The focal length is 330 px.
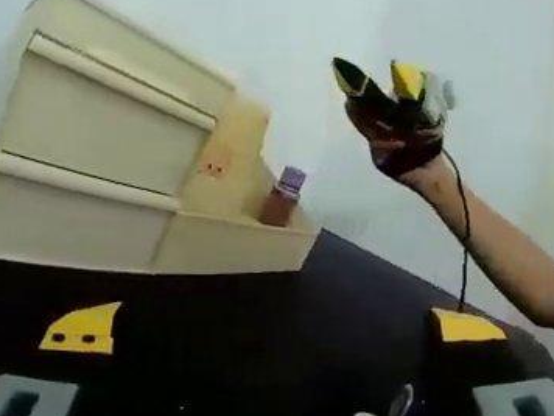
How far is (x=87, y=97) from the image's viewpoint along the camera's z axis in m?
0.139

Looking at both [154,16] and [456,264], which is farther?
[456,264]

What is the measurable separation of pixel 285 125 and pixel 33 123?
0.602 meters

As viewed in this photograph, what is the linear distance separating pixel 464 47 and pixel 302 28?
0.431 metres

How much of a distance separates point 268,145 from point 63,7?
584mm

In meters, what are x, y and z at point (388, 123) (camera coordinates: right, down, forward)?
(0.119, -0.087, 0.329)

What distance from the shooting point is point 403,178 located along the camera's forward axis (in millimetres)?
370

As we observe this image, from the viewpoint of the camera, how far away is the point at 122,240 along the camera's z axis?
0.196 metres

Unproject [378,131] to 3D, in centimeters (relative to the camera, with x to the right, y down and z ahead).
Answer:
(11.3, -8.2, 34.4)

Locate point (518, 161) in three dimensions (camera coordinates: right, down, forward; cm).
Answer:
(53.1, -8.2, 57.4)

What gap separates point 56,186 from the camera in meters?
0.146

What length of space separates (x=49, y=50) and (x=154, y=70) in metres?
0.062

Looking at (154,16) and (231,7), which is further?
(231,7)

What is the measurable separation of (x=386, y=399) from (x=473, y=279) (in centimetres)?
54.5

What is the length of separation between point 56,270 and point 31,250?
0.020m

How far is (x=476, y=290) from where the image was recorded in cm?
59.8

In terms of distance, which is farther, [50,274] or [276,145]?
[276,145]

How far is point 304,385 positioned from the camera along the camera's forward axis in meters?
0.176

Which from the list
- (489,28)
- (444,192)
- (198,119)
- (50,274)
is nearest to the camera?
(50,274)

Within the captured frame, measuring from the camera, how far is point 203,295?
0.769ft

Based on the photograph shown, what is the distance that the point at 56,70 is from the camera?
12.0 centimetres

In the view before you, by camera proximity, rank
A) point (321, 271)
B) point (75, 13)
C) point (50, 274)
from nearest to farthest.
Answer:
point (75, 13) < point (50, 274) < point (321, 271)

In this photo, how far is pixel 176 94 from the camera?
176 millimetres
